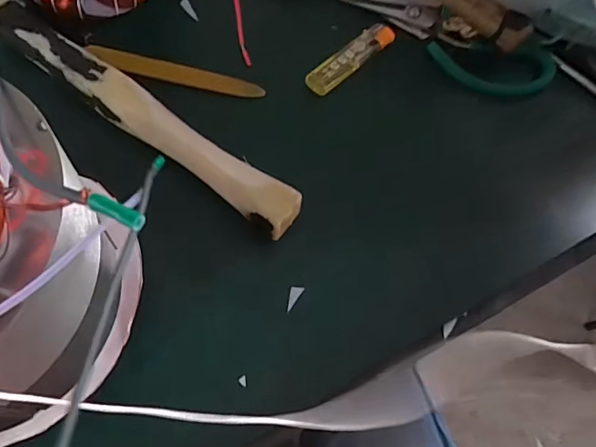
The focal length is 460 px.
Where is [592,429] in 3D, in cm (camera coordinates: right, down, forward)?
(68.1, 49.1, 120.6)

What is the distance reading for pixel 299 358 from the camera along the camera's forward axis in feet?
0.982

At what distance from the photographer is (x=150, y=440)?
26.4 centimetres

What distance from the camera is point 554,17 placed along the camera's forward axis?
41.7 centimetres

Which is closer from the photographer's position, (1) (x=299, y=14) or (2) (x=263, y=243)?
(2) (x=263, y=243)

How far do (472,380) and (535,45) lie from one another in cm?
89.5

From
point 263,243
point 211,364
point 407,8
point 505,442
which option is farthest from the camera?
point 505,442

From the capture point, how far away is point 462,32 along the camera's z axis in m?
0.430

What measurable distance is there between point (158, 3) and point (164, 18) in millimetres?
20

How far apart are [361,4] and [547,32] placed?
0.501ft

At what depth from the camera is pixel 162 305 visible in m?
0.292

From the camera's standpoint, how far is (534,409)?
1.251 metres

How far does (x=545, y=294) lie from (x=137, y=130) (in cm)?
122.4

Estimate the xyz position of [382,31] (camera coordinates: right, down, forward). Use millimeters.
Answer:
(68, -163, 415)

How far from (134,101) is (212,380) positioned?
21.0 centimetres

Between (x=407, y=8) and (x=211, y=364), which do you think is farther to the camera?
(x=407, y=8)

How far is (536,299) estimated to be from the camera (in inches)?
50.53

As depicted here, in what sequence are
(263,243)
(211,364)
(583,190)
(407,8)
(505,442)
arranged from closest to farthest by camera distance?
(211,364) → (263,243) → (583,190) → (407,8) → (505,442)

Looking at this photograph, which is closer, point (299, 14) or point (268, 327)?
point (268, 327)

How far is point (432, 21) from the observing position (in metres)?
0.430

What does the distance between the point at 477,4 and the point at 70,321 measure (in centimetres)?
39.2

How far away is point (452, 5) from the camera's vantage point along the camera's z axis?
16.43 inches

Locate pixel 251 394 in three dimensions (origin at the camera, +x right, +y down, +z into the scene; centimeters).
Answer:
(-3.1, 10.8, 28.4)
